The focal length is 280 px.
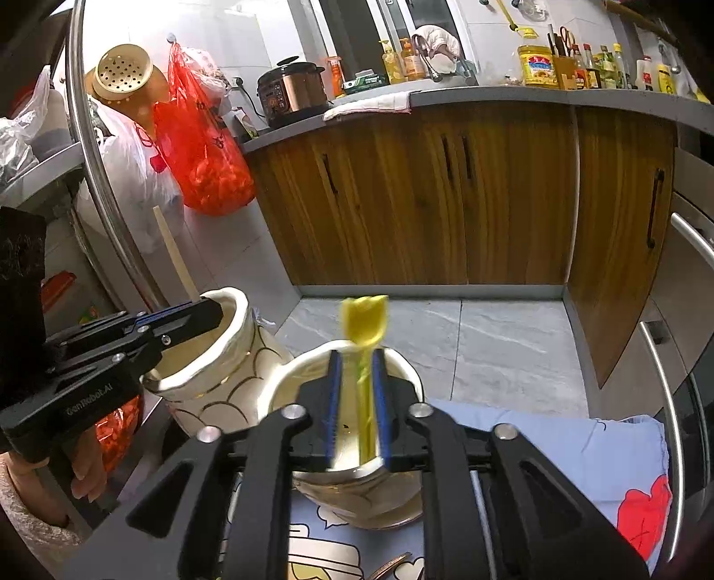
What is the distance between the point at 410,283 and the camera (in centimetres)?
110.4

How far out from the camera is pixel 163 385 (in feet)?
0.342

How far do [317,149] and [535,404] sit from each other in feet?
3.572

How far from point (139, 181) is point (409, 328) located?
1000 millimetres

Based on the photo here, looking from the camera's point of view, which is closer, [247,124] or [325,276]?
[247,124]

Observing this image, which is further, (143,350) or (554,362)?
(554,362)

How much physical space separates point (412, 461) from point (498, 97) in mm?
859

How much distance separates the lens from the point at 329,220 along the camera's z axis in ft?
3.380

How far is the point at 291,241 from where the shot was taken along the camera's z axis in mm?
1159

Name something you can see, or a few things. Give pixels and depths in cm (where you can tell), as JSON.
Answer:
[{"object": "blue patterned cloth", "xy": [580, 446]}, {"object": "yellow-green utensil", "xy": [364, 321], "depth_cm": 13.0}, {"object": "red bag", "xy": [201, 147], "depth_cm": 66.3}]

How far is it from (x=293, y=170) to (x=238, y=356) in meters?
0.961

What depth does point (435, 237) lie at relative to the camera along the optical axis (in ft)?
3.046

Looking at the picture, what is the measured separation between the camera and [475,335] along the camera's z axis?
92.1cm

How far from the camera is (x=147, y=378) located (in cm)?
11.2

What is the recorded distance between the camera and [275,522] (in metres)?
0.041

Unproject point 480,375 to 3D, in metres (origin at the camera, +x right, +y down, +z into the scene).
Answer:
(0.408, 0.266, 0.787)

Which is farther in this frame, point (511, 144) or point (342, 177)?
point (342, 177)

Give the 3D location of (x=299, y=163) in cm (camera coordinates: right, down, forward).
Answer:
(-19.9, -47.4, 91.0)
